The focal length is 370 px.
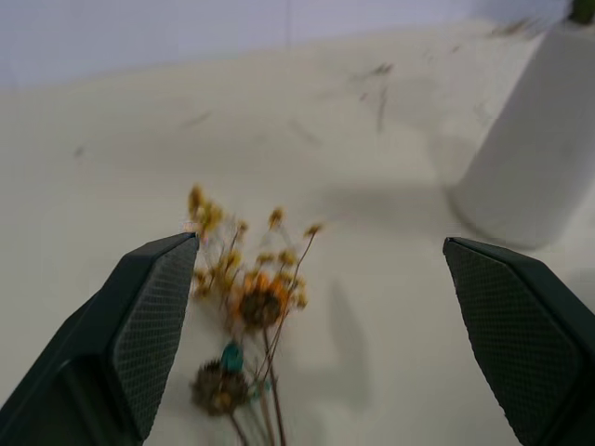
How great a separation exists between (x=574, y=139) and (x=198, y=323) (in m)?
0.250

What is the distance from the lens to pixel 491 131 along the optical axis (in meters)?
0.269

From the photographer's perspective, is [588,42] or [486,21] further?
[486,21]

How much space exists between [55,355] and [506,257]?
87 mm

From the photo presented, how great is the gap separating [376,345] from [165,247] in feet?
0.524

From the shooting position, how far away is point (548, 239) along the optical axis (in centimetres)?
26.1

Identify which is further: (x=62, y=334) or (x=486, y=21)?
(x=486, y=21)

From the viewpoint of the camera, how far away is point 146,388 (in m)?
0.068

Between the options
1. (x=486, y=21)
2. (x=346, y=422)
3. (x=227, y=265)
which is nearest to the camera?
(x=346, y=422)

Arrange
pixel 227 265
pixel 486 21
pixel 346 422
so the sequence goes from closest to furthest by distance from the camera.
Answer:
pixel 346 422 < pixel 227 265 < pixel 486 21

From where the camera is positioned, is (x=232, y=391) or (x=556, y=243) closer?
(x=232, y=391)

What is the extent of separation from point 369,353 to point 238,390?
0.074m

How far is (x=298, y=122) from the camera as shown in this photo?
16.82 inches

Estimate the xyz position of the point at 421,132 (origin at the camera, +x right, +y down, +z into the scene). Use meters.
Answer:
(0.138, -0.102, 0.405)

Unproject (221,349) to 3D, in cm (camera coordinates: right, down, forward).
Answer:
(-4.2, 7.0, 20.4)

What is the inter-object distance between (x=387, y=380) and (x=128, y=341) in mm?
165

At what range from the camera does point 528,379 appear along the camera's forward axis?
0.223ft

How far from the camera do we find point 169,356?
8.0cm

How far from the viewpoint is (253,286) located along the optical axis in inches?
8.75

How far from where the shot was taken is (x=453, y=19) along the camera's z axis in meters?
0.724

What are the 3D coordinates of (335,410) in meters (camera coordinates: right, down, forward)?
(0.019, 0.093, 0.182)

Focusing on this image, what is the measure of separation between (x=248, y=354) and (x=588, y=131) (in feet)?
0.768

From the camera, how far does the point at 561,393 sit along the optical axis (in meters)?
0.060
